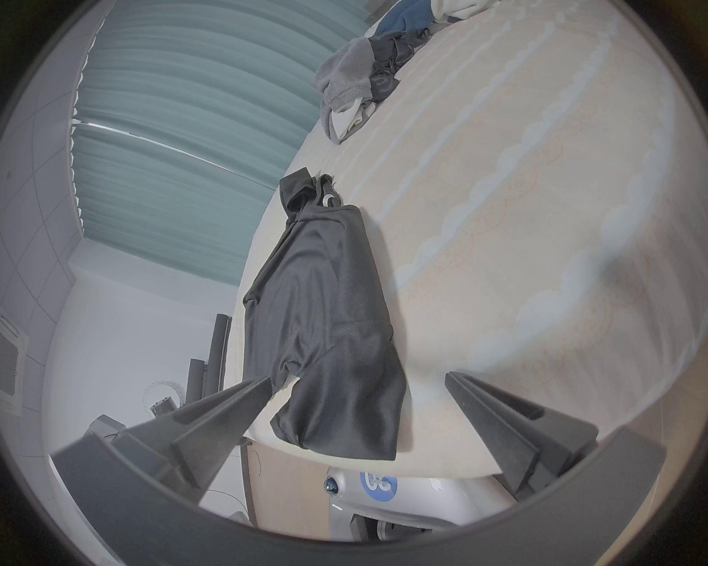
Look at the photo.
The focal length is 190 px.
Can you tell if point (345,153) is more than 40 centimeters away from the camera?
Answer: no
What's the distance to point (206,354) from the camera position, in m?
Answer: 1.961 meters
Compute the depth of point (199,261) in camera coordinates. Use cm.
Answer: 202.3 centimeters
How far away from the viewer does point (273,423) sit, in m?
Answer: 0.162 meters
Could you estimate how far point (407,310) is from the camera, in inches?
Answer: 5.1 inches
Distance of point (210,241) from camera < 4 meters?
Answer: yes
